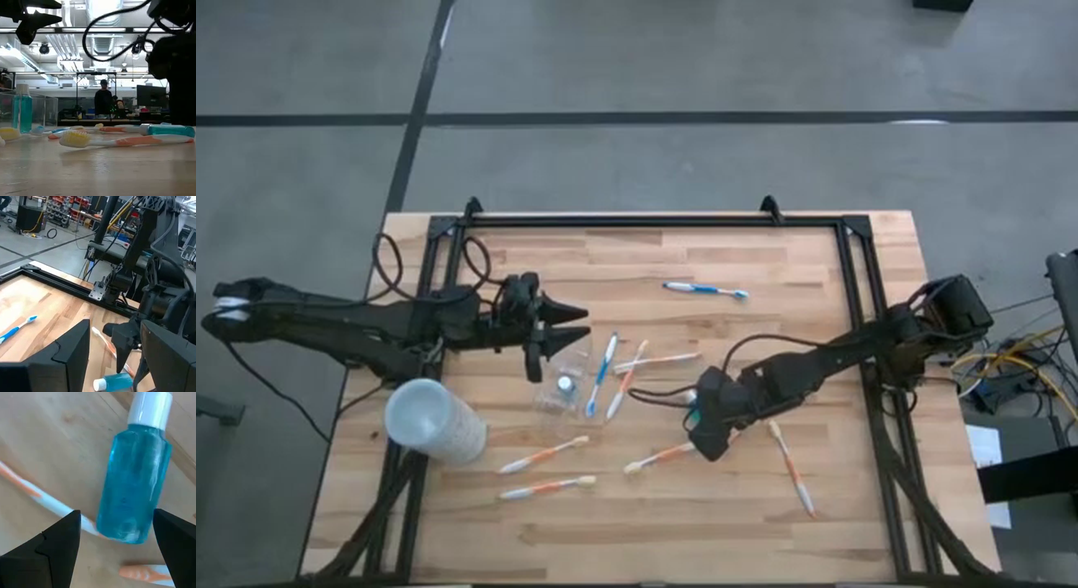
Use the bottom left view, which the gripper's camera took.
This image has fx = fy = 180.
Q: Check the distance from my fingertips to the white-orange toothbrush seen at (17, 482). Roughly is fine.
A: That's about 4 inches.
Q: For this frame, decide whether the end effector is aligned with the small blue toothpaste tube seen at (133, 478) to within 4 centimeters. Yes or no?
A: yes
